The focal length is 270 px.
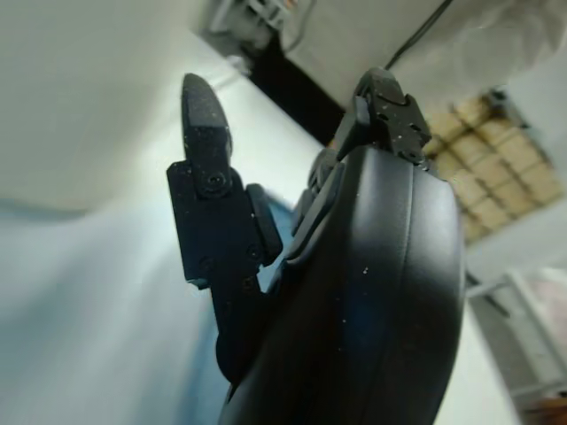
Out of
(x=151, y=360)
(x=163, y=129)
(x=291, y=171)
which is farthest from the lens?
(x=291, y=171)

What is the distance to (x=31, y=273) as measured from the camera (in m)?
0.132

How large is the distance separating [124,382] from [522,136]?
132.10 inches

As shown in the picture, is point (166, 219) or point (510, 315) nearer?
point (166, 219)

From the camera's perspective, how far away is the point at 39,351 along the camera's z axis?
0.117 m

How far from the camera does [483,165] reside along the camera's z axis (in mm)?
2585

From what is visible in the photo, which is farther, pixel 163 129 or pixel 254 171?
pixel 254 171

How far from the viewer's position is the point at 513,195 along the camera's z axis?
2.594 meters

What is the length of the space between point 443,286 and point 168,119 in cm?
28.7

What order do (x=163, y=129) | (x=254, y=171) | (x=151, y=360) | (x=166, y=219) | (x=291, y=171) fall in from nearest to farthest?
(x=151, y=360) → (x=166, y=219) → (x=163, y=129) → (x=254, y=171) → (x=291, y=171)

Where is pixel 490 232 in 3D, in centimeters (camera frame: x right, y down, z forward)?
(229.1, 25.9, 279.1)

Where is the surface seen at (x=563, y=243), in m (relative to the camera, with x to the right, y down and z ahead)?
(2.969, 0.359, 2.628)

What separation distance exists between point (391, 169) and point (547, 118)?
147.66 inches

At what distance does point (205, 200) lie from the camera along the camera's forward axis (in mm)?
79

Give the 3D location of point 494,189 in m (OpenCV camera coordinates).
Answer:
(2.202, -0.180, 2.627)

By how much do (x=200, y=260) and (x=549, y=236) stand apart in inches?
151.76

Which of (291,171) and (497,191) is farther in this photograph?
(497,191)

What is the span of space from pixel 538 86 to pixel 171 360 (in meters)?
3.719

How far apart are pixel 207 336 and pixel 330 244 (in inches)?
5.54

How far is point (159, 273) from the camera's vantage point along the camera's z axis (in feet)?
0.572

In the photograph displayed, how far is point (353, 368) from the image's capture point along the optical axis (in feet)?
0.162

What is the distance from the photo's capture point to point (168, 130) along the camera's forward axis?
0.270 m

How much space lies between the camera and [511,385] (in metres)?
2.078
